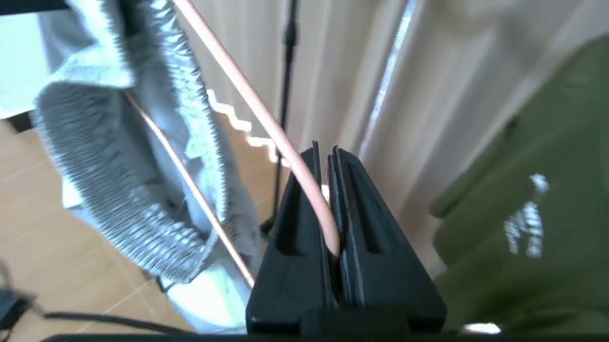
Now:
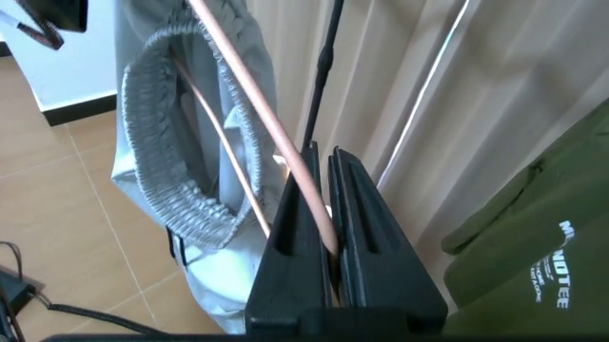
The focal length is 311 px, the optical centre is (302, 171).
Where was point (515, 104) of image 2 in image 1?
[484, 59]
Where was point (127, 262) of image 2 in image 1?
[118, 262]
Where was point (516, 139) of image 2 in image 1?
[488, 95]
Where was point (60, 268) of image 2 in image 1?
[50, 277]
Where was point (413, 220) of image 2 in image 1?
[396, 186]
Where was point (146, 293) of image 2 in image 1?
[142, 289]
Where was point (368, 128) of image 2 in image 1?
[344, 100]
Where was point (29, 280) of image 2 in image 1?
[21, 292]
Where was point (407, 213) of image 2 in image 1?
[391, 179]
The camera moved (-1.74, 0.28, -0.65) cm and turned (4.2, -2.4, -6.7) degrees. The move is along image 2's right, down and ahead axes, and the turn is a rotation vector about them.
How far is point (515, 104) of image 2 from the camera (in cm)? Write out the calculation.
Match in image 1: (484, 59)
Lens distortion: small
Without the rotation = (484, 59) rotated by (-4.2, 2.4, 6.7) degrees = (509, 104)
Disparity in x = 509 − 515 = -6 px, too small to triangulate
Depth ≈ 65.9 cm
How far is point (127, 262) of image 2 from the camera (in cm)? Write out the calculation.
Match in image 1: (118, 262)
Lens distortion: small
Without the rotation = (118, 262) rotated by (-4.2, 2.4, 6.7) degrees = (121, 263)
Disparity in x = 121 − 127 = -6 px, too small to triangulate
Depth ≈ 116.5 cm
